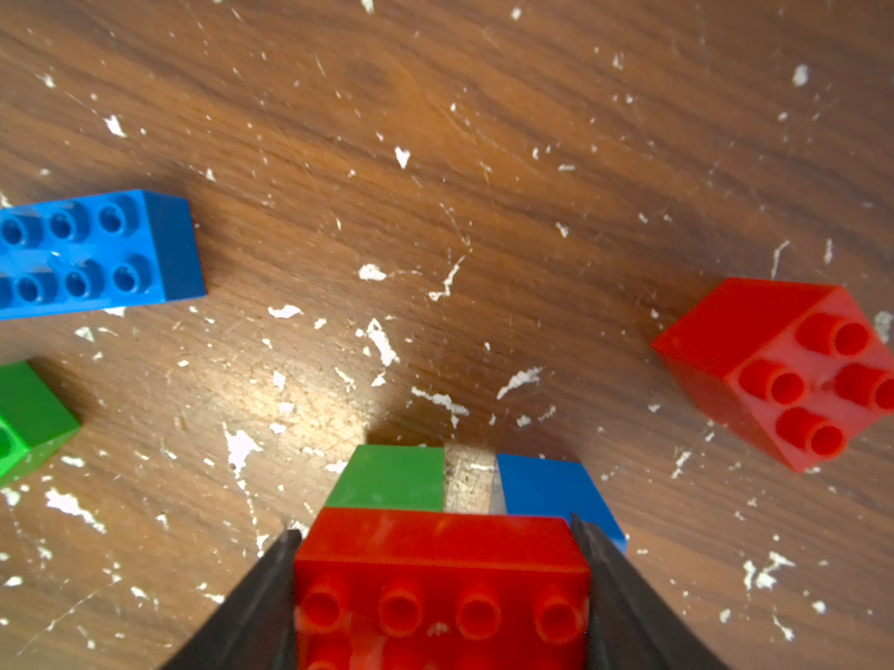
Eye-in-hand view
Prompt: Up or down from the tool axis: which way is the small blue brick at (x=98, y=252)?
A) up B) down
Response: A

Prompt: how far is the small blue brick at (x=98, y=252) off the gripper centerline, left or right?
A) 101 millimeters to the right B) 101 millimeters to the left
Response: B

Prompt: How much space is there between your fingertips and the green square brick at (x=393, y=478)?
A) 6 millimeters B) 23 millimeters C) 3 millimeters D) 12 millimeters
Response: B

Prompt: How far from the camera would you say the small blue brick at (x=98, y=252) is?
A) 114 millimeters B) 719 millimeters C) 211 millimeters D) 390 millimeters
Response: A

